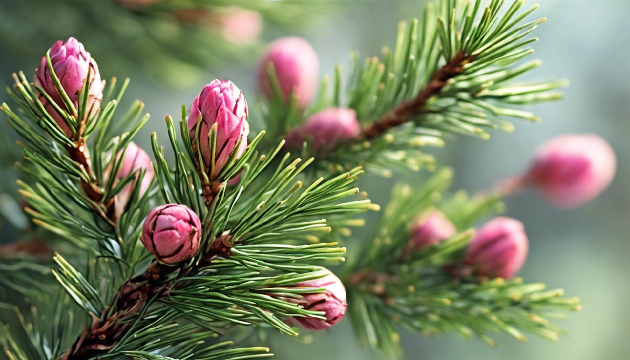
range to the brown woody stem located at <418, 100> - 0.17 m
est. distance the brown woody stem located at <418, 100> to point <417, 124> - 0.01 m
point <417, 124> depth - 0.18 m
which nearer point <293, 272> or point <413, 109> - Point <293, 272>
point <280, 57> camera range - 0.21 m
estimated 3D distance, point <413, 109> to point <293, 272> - 0.06 m
